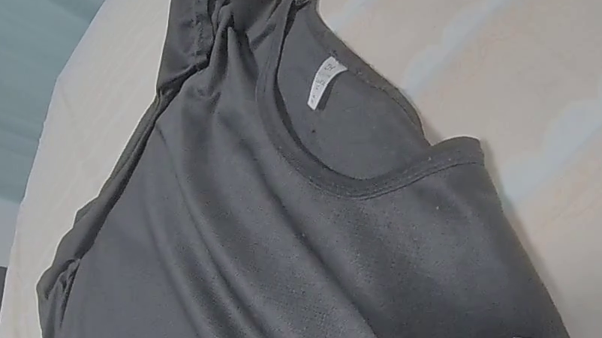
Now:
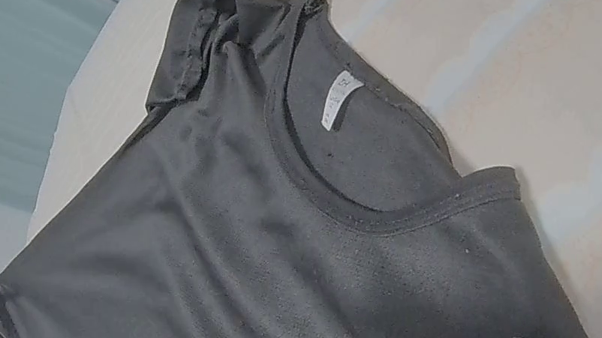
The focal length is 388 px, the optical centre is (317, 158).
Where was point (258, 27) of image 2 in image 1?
[252, 15]
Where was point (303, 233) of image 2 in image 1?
[291, 202]
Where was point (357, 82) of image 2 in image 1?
[341, 67]
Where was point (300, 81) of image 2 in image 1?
[290, 66]
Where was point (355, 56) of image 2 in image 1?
[340, 44]
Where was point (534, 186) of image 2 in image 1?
[496, 155]
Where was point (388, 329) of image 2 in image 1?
[367, 282]
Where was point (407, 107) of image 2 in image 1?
[386, 88]
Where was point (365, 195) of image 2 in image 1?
[347, 166]
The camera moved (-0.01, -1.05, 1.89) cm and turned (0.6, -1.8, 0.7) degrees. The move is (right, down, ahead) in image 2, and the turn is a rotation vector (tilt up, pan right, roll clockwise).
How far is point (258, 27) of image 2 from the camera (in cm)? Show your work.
Match in image 1: (252, 15)
Lens distortion: small
With the camera's turn undone = (252, 15) rotated by (-0.6, 1.8, -0.7) degrees = (263, 21)
Disparity in y = 21 − 27 = -6 px, too small to triangulate
Depth by eye ≈ 28.2 cm
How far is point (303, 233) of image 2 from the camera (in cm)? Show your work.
Match in image 1: (291, 202)
Lens distortion: small
With the camera's turn undone = (291, 202) rotated by (-0.6, 1.8, -0.7) degrees = (304, 206)
Disparity in y = 206 − 233 = -27 px
Pixels from centre = 206 − 158 = 48 px
Depth = (focal length × move down − pixels from centre × move ahead) / disparity = (388 × (-1.05) − 48 × 1.89) / (-27) = (-407.4 − 90.72) / (-27) = -498.12 / (-27) = 18.4 cm
